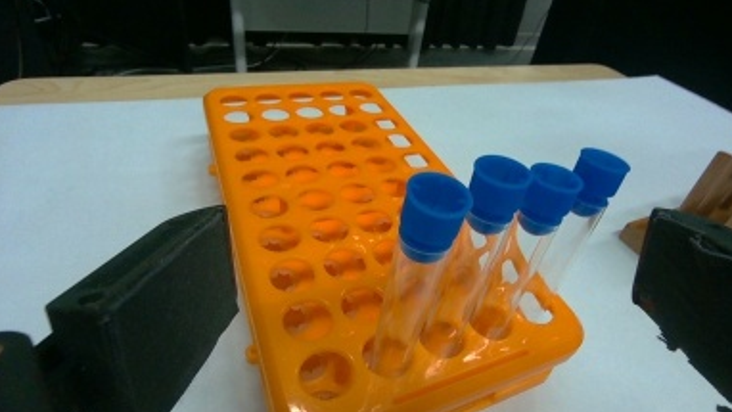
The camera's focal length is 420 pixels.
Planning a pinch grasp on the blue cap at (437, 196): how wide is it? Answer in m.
0.014m
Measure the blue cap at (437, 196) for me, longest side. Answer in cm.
2.2cm
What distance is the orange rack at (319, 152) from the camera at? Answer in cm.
24.0cm
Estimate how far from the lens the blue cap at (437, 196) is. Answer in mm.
104mm
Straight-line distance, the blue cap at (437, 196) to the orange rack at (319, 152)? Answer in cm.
15.0cm
